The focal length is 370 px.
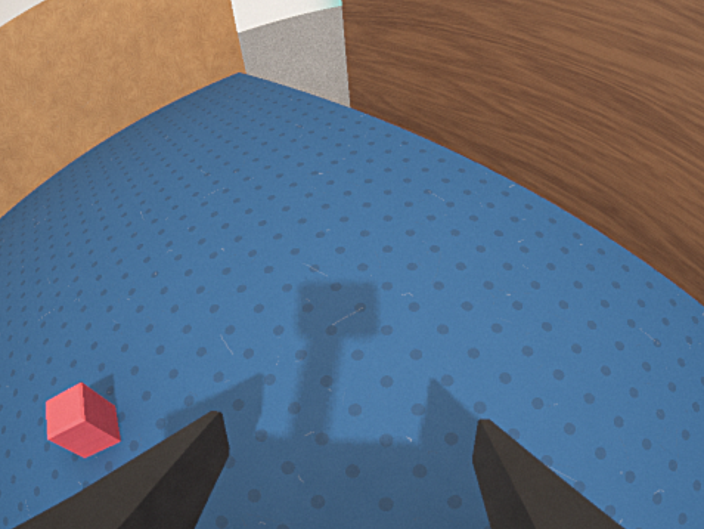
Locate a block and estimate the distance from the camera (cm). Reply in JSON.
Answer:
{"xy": [81, 421], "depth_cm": 14.1}

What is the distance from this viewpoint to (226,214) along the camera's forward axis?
28.3 cm

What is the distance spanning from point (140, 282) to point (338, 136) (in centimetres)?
22.0

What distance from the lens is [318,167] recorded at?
1.028 ft

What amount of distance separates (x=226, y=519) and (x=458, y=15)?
0.612 meters

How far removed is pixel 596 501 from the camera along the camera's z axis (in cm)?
12.1

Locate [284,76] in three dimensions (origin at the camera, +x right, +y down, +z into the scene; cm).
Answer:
(-47.6, -127.1, 229.6)

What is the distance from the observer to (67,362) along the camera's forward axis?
205mm

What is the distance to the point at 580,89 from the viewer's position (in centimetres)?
37.9

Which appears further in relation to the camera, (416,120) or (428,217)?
(416,120)

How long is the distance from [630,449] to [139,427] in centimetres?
26.2

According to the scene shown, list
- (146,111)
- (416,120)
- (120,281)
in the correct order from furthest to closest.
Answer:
1. (416,120)
2. (146,111)
3. (120,281)

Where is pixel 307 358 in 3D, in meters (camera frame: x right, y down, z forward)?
(-0.024, 0.049, 0.193)

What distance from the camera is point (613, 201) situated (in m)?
0.424

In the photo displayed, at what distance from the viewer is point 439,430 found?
159 mm

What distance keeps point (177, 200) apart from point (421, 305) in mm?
234

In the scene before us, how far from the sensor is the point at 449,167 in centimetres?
29.8

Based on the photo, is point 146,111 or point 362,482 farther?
point 146,111
